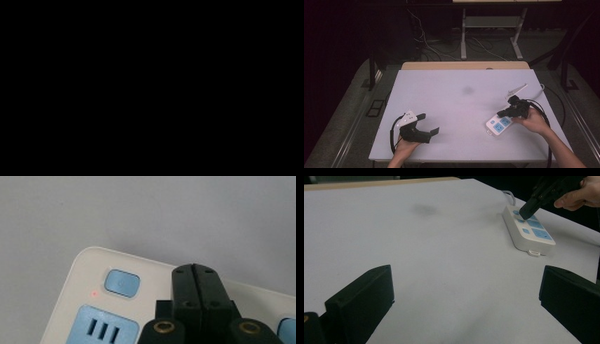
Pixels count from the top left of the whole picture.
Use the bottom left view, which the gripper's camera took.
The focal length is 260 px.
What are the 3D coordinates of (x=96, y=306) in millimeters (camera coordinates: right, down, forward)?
(-25, 23, 130)

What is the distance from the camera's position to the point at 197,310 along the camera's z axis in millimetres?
72

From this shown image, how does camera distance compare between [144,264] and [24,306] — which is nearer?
[144,264]

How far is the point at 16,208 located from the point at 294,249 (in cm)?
19.9

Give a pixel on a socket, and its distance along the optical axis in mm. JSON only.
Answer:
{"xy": [98, 338], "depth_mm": 124}

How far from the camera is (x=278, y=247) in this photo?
0.14 metres

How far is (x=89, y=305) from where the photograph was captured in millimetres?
131

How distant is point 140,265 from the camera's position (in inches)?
5.13

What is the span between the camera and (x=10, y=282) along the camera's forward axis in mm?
188

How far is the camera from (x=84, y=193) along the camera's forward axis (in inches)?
7.56

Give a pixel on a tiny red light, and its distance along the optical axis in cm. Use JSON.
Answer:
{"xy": [92, 293], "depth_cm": 13.3}

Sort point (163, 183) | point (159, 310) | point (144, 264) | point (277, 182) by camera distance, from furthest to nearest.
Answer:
point (163, 183), point (277, 182), point (144, 264), point (159, 310)

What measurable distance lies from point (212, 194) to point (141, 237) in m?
0.05

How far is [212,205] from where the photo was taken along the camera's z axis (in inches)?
6.25

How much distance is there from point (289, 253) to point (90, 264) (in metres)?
0.11

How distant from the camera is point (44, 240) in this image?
19.0 cm

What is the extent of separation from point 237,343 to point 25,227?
0.18 m

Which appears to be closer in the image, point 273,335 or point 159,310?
point 273,335

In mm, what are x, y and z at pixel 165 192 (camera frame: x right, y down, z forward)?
(12, -45, 172)
